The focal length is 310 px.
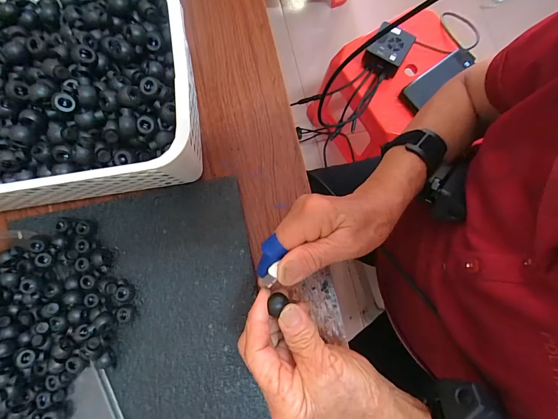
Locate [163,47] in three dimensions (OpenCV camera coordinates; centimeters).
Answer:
(-10.4, -14.7, 27.8)

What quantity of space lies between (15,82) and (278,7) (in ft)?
2.89

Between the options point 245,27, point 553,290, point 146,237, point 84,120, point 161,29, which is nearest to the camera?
point 553,290

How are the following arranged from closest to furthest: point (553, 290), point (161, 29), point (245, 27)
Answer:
1. point (553, 290)
2. point (161, 29)
3. point (245, 27)

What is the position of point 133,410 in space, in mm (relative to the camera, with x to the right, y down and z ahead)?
(-141, 195, 299)

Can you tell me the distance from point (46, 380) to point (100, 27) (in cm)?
32.8

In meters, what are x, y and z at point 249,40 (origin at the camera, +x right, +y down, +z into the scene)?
(-0.035, -0.199, 0.364)

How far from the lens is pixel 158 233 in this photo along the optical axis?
32.5 cm

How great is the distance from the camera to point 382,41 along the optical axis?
23.10 inches

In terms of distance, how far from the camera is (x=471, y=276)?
25.9 cm

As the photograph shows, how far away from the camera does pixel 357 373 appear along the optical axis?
0.711 ft

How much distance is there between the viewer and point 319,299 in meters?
0.32

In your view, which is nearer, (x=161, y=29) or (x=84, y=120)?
(x=84, y=120)

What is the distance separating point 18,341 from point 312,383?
11.19 inches

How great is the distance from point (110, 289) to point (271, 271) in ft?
0.57

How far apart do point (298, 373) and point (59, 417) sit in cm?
24.9

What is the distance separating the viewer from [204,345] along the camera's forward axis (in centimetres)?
30.5

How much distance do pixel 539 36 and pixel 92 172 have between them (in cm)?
35.8

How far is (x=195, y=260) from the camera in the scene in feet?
1.05

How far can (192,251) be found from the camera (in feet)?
1.05

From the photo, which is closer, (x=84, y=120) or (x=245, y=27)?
(x=84, y=120)

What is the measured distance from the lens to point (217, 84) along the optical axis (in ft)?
1.19

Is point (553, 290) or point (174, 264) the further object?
point (174, 264)
